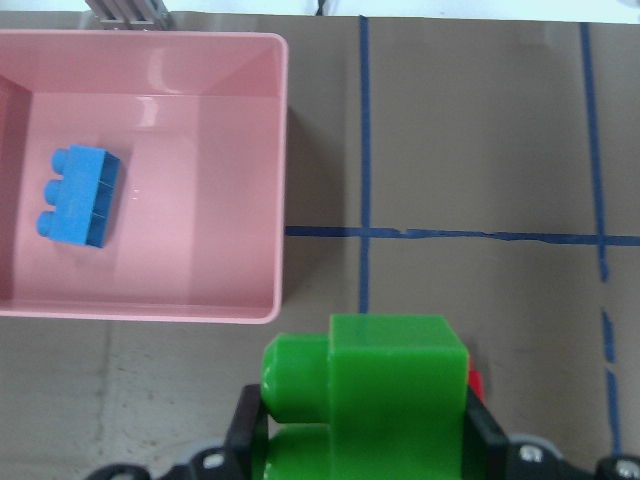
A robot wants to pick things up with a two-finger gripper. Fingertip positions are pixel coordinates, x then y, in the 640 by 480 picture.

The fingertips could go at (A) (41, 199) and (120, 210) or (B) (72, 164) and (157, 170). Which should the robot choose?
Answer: A

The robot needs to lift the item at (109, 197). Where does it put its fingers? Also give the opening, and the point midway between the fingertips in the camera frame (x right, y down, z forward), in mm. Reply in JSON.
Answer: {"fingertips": [[51, 178], [121, 221]], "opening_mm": 88, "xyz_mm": [-238, -41, 468]}

